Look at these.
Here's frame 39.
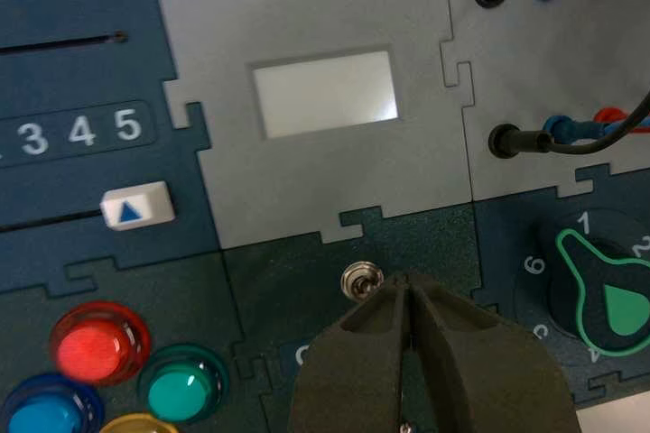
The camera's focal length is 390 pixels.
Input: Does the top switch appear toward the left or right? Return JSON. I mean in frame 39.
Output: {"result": "left"}
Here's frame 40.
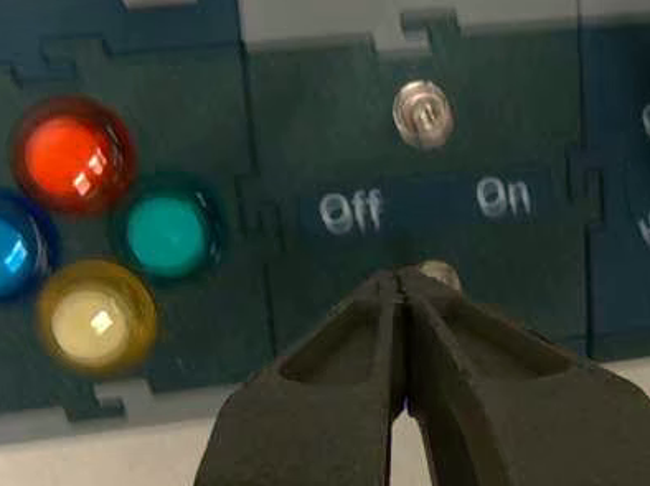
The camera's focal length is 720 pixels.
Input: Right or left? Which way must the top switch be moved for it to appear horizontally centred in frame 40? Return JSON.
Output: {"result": "left"}
